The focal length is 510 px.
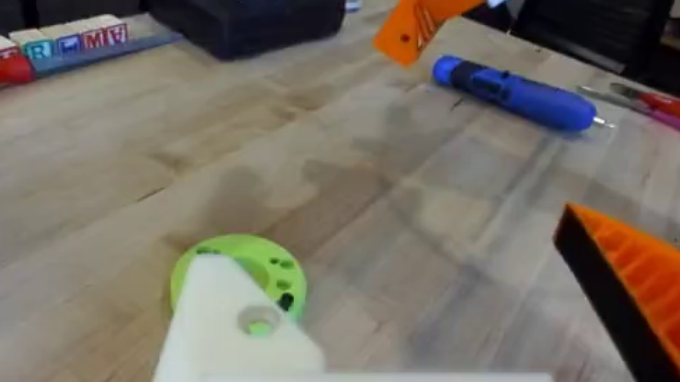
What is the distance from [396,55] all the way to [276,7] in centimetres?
26.6

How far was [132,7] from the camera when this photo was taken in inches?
107.75

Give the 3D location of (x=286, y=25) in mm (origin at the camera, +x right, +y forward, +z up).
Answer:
(-71, 672, 218)

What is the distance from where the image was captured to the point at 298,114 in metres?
0.560

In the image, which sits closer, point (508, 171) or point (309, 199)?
point (309, 199)

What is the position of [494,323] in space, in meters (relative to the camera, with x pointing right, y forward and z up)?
(0.112, 0.373, -0.096)

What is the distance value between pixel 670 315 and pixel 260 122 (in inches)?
17.84

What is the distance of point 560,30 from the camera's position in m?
1.717

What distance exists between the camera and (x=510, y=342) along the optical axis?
0.363 m

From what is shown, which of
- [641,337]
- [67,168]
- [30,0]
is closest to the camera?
[641,337]

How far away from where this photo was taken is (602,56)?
1630 millimetres

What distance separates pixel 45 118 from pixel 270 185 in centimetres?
22.4

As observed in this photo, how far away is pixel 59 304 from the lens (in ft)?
1.035

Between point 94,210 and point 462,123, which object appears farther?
point 462,123

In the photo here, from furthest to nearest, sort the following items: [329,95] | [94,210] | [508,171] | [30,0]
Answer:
[30,0], [329,95], [508,171], [94,210]

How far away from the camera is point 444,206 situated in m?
0.476

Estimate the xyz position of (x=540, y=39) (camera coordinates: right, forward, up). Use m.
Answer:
(0.689, 1.775, 0.519)

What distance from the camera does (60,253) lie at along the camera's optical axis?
0.348 metres

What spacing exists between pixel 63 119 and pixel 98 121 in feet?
0.100

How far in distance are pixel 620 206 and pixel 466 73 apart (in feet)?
0.813

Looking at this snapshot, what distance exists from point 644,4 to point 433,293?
1520 mm

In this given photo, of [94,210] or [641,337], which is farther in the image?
[94,210]

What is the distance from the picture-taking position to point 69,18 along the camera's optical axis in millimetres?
2473
